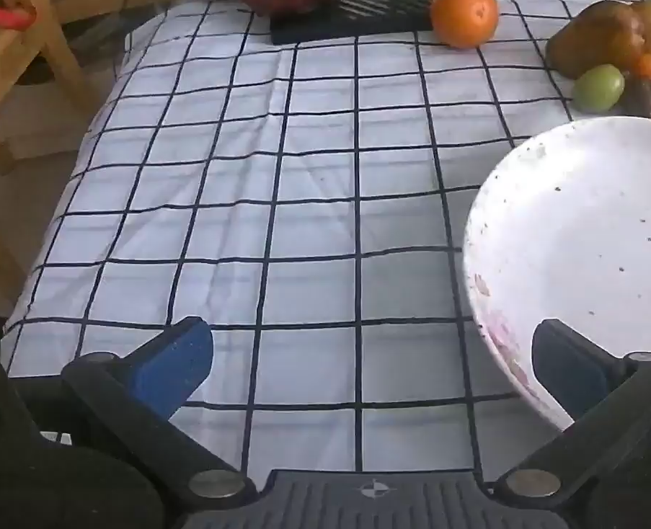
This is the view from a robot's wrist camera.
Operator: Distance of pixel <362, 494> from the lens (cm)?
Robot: 6.2 cm
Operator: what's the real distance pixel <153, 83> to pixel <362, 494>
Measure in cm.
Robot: 39.1 cm
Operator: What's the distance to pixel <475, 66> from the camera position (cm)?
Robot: 35.4 cm
